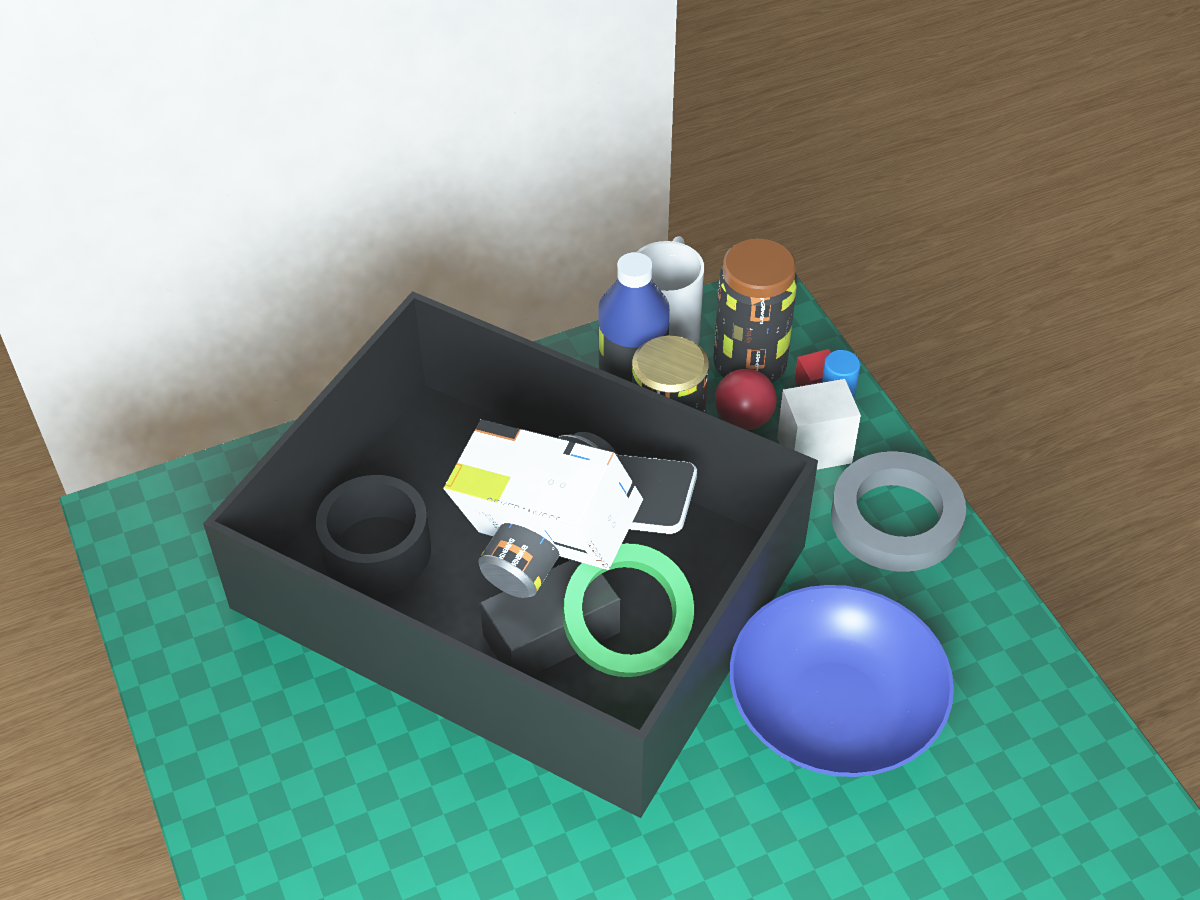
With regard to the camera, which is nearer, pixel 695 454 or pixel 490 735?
pixel 490 735

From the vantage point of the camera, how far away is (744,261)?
1481 millimetres

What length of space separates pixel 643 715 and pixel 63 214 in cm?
76.7

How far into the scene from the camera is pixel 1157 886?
1.242 meters

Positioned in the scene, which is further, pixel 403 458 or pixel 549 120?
pixel 549 120

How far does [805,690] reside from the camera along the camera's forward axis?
1347 mm

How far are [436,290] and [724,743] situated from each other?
0.775 meters

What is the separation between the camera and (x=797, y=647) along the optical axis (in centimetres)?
136.8

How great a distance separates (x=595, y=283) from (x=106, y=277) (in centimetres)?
59.6

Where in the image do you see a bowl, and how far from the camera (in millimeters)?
(841, 680), 1353 millimeters

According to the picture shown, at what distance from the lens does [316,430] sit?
140.8cm

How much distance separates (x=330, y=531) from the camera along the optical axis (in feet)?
4.664

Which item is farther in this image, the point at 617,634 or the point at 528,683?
the point at 617,634

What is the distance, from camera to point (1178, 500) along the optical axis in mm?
2432

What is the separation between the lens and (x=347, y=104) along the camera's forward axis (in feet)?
5.449

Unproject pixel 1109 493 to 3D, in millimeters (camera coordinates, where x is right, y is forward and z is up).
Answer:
(755, 2441, -64)

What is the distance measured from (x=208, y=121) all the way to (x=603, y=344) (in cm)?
46.4

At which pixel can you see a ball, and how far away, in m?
(745,399), 1.489 m

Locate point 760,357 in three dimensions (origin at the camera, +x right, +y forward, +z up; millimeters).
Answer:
(149, 1526, 86)
